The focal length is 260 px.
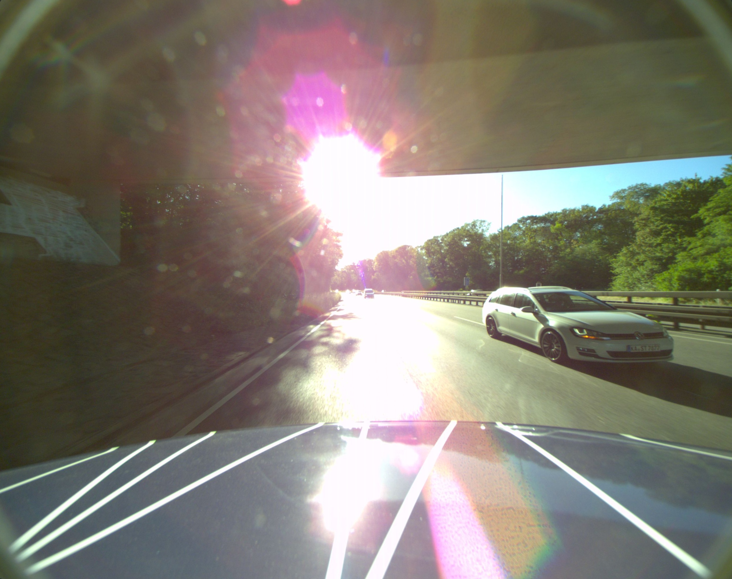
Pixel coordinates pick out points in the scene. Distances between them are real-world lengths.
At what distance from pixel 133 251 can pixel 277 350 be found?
1196 centimetres

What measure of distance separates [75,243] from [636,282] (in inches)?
2089

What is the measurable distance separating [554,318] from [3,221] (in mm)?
15691

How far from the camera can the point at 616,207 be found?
251ft

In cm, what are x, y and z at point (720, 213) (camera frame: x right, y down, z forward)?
(3539, -788, 2577)

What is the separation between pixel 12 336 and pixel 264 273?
12710 mm

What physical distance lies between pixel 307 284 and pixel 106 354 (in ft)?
100

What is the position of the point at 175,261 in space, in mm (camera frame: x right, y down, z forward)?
(-12480, -1997, 16740)

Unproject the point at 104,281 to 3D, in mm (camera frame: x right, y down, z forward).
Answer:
(-9201, -385, 8996)

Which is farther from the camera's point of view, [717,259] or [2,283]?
[717,259]

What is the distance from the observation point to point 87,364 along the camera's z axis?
5644 millimetres

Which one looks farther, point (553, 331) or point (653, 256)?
point (653, 256)

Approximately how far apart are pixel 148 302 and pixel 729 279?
1443 inches

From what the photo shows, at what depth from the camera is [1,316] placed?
18.2 ft

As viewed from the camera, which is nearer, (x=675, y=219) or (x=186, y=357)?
(x=186, y=357)

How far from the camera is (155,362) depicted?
6592mm

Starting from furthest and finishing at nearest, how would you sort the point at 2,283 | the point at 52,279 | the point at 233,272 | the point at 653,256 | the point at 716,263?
the point at 653,256, the point at 716,263, the point at 233,272, the point at 52,279, the point at 2,283

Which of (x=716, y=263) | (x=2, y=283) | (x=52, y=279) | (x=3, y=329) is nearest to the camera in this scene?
(x=3, y=329)

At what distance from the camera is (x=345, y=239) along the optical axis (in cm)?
4394

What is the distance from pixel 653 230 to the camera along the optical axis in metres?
34.8

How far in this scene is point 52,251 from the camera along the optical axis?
8695 mm

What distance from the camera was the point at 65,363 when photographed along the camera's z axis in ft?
17.5

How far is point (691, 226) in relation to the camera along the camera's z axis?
103ft
